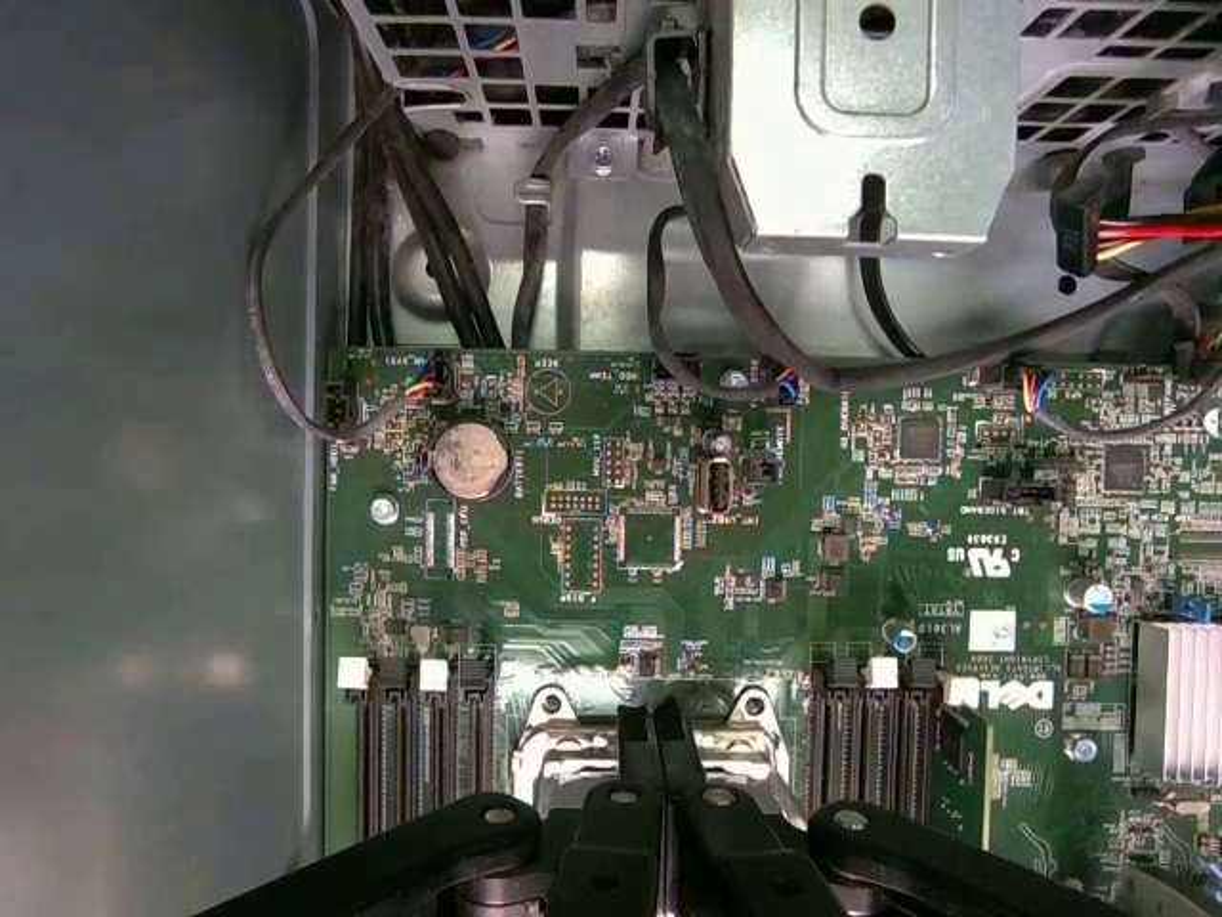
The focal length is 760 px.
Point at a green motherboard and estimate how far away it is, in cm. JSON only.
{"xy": [587, 526], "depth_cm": 20.7}
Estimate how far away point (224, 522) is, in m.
0.15
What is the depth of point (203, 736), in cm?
14.8
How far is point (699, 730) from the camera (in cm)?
19.8
